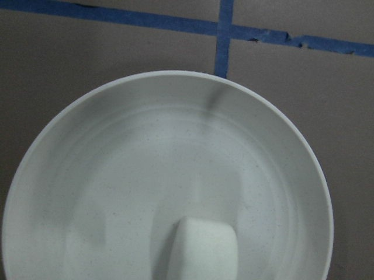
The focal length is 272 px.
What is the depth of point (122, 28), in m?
0.204
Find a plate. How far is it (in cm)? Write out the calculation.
Position in the image: (70, 192)
Opposite edges: (14, 175), (323, 175)
Size in pixels = 323 - 14 = 309 px
Real size ≈ 21.2 cm
Depth = focal length × real size / size in pixels = 272 × 21.2 / 309 = 18.7 cm
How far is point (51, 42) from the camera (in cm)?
19.8
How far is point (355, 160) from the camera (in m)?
0.223
